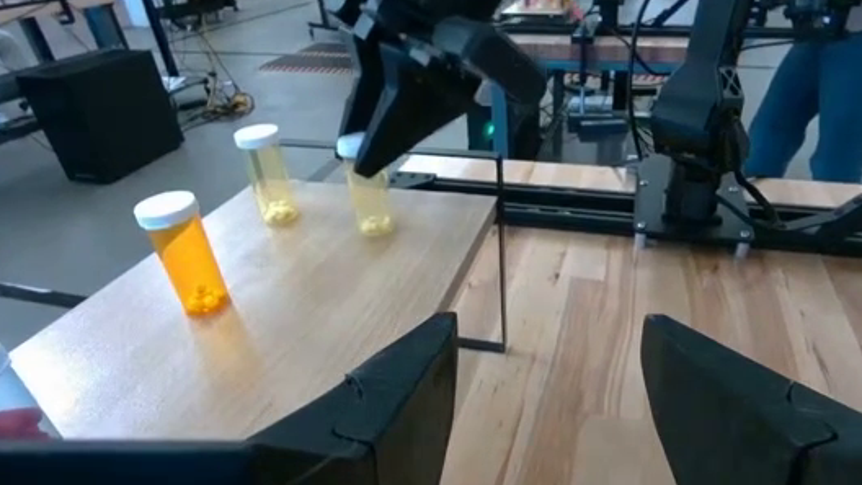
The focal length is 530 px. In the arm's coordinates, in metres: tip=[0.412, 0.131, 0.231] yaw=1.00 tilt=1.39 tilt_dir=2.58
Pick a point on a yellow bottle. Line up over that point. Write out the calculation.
Yellow bottle: at (168, 211)
Going straight down, the gripper lands: below the image
Gap right in the image ≈ -0.174 m
Gap up in the image ≈ 0.138 m
Image right, in the arm's axes = (cos(yaw), sin(yaw)) = (cos(1.00), sin(1.00)) = (0.540, 0.841)
Image up, in the arm's axes = (-sin(yaw), cos(yaw)) = (-0.841, 0.540)
Move = gap right · image right + gap up · image up = -0.174 · (0.540, 0.841) + 0.138 · (-0.841, 0.540) = (-0.210, -0.072) m
Target = tip + move = (0.412, 0.131) + (-0.210, -0.072) = (0.202, 0.059) m
Distance to move = √((-0.210)² + (-0.072)²) = 0.222 m
Lined up to begin with (within 0.02 m)? 0.222 ≥ 0.02, so no
